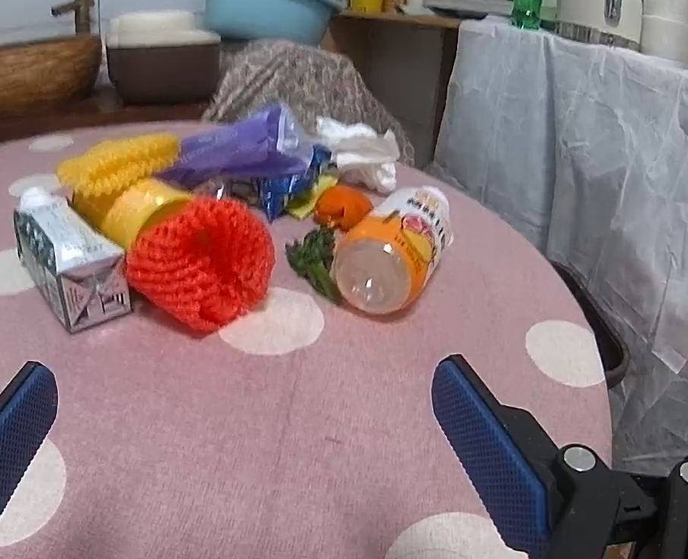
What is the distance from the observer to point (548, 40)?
0.693 metres

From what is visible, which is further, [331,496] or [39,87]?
[39,87]

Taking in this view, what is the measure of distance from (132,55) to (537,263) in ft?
2.440

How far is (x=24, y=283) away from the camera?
0.905 feet

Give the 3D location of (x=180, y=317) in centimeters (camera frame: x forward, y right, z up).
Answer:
(25.1, -9.0, -2.3)

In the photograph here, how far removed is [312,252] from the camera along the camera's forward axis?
339 mm

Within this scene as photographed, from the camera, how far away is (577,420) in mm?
240

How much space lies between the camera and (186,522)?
16.5 centimetres

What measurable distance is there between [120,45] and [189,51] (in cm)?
13.1

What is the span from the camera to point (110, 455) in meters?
0.183

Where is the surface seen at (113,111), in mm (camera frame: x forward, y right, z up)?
(749, -420, 310)

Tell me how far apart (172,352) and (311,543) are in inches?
5.35

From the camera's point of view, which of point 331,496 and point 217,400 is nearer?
point 331,496

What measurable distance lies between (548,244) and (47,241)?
2.469 ft

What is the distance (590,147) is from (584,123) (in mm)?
41

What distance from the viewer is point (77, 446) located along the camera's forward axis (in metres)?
0.182

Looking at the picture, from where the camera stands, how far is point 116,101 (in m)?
0.809

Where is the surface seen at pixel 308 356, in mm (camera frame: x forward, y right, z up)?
(265, -19, -44)

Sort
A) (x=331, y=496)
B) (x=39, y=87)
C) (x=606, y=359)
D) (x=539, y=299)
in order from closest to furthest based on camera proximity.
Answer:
(x=331, y=496) → (x=539, y=299) → (x=606, y=359) → (x=39, y=87)

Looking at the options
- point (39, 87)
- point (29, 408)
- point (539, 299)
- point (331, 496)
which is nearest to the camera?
point (29, 408)

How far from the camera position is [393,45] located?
4.335ft

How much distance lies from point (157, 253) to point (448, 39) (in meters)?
1.145
